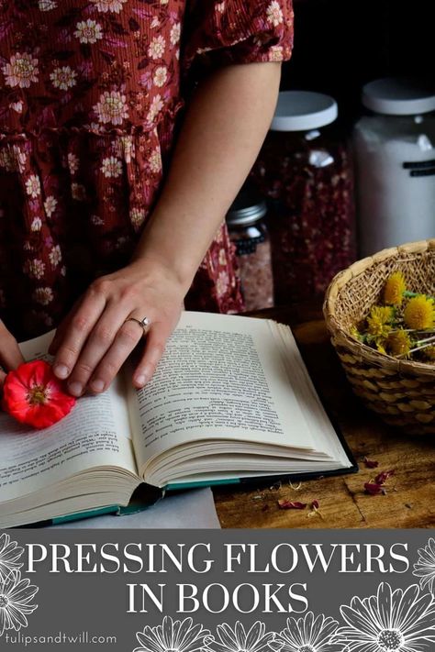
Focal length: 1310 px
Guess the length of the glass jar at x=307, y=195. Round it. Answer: Best guess, 0.3 m.
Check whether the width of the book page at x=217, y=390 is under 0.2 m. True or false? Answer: true
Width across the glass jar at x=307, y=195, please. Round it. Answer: 0.1 m or so.
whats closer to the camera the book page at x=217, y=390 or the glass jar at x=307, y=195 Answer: The book page is the nearer one.
